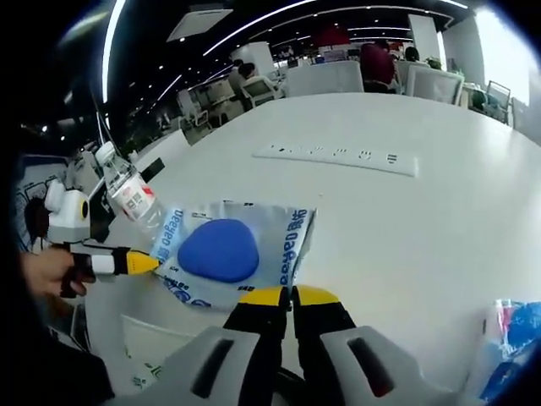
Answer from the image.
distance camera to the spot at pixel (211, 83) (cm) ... 390.3
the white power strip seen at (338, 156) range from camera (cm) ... 29.0
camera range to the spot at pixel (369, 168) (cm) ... 24.8
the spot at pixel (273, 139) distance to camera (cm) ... 42.9
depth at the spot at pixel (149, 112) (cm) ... 335.5
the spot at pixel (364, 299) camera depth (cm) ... 12.4
